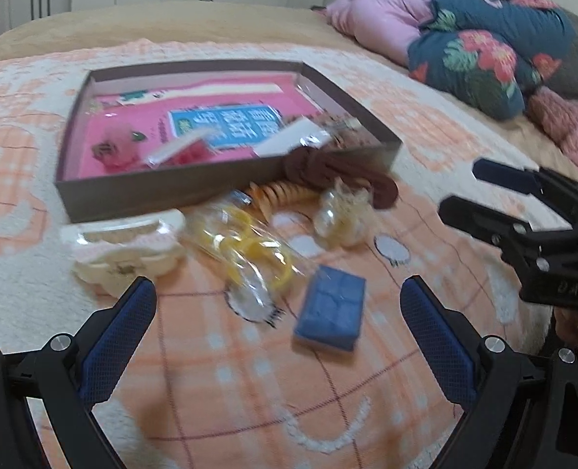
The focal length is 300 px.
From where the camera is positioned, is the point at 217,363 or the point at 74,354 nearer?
the point at 74,354

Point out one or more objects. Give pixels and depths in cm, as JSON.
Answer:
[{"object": "blue case", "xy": [330, 306], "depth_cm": 14.9}]

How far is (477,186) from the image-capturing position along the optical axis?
31.3cm

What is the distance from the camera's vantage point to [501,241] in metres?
0.124

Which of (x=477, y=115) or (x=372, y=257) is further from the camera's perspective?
(x=477, y=115)

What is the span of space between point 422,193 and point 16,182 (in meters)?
0.387

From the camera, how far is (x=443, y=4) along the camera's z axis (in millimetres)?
583

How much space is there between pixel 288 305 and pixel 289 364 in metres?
0.037

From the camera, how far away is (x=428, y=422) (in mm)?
133

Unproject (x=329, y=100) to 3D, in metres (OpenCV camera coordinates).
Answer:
(0.054, -0.173, 0.363)

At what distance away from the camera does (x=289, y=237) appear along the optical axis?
0.214 m

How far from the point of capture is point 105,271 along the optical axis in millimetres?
139

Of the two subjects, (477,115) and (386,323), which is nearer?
(386,323)

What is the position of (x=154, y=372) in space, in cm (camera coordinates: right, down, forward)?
(-6.5, 7.0, 12.7)

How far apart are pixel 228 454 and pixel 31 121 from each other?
0.377 m

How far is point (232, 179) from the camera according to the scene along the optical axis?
0.699 ft

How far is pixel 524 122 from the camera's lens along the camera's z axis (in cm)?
70.1

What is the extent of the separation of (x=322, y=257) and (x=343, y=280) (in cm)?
4.3
